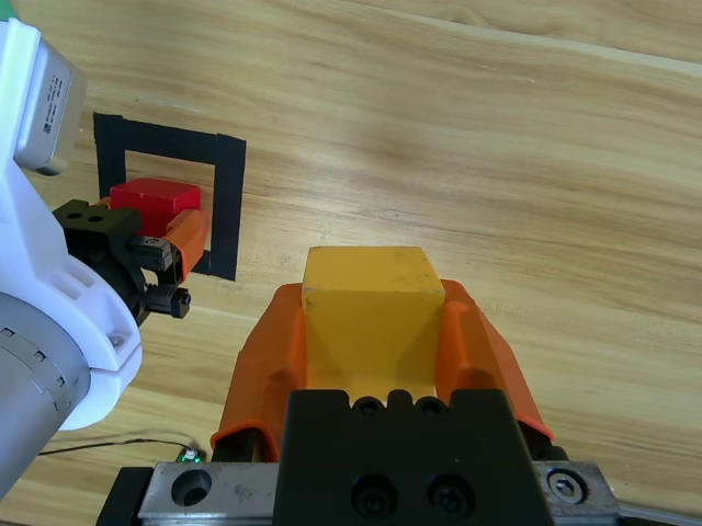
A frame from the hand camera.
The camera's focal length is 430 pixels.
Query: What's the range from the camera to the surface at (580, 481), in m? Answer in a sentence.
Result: In camera coordinates, the surface at (580, 481) has a depth of 0.076 m.
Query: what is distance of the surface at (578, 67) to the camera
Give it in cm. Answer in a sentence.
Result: From the lens, the surface at (578, 67) is about 24.7 cm away.
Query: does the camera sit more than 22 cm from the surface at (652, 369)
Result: yes
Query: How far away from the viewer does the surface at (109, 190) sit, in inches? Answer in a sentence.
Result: The distance between the lens and the surface at (109, 190) is 11.8 in.
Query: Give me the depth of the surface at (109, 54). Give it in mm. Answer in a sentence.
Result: The depth of the surface at (109, 54) is 264 mm.
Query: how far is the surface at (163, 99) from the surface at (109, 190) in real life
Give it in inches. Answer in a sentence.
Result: The actual distance between the surface at (109, 190) and the surface at (163, 99) is close to 3.1 in.
